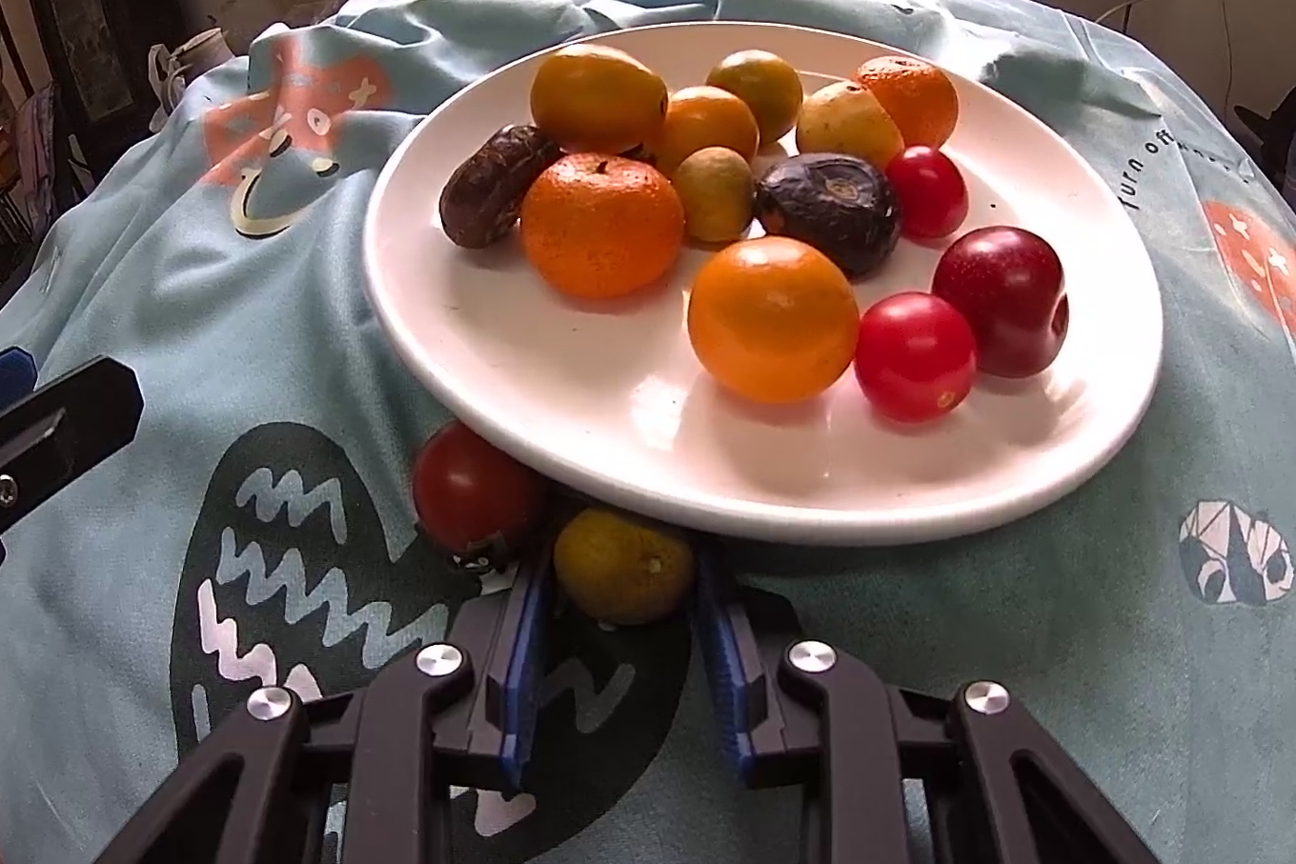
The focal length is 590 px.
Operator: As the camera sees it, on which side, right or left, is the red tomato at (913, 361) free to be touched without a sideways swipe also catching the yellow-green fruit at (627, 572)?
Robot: right
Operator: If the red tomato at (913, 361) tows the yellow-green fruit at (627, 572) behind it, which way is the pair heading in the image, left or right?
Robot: right
